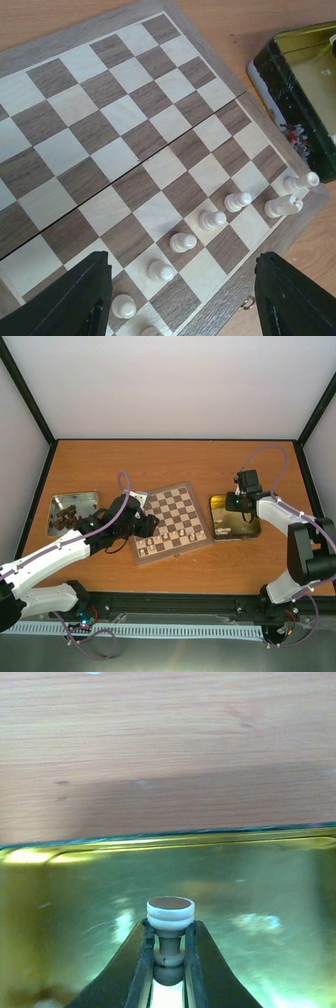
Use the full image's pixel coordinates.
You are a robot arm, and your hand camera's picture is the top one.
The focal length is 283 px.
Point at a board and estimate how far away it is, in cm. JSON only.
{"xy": [96, 102], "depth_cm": 24.2}
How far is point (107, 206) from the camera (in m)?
0.219
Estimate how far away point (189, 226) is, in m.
0.235
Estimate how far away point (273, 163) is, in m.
0.281
